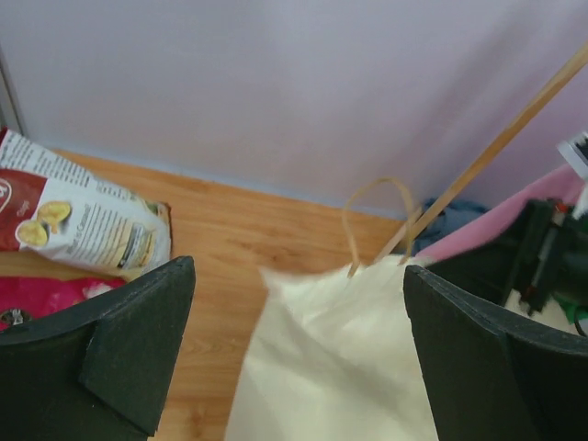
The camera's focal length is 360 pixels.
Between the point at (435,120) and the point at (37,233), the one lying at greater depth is the point at (435,120).
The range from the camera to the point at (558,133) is 0.641 m.
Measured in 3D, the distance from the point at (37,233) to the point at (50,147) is 0.317 m.
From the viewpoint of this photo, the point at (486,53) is 0.530 m away.
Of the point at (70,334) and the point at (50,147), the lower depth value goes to the point at (70,334).
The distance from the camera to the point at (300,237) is 0.693 m.
